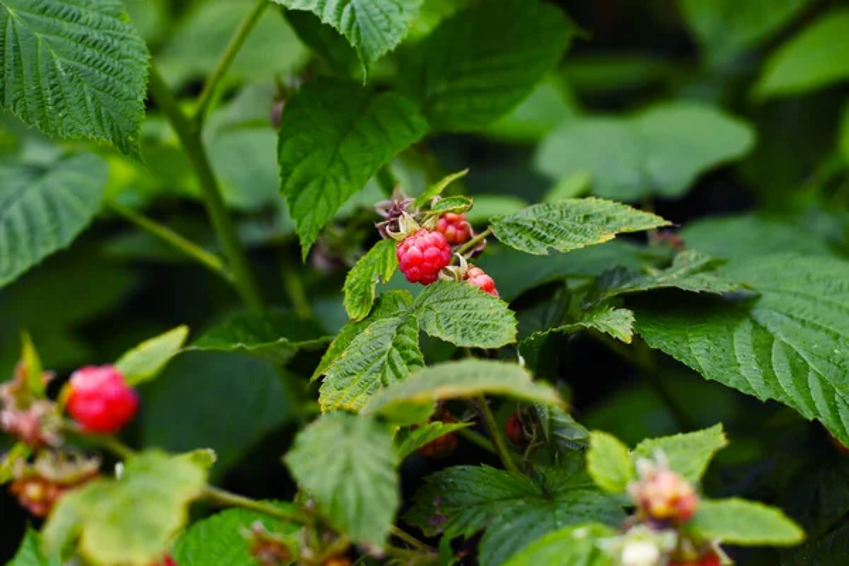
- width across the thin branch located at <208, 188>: 0.005 m
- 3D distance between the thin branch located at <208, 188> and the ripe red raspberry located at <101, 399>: 0.172 m
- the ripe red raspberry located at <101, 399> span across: 0.016 m
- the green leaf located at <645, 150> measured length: 0.101 m
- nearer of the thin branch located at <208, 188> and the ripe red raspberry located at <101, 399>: the ripe red raspberry
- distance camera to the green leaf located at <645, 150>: 0.627 m
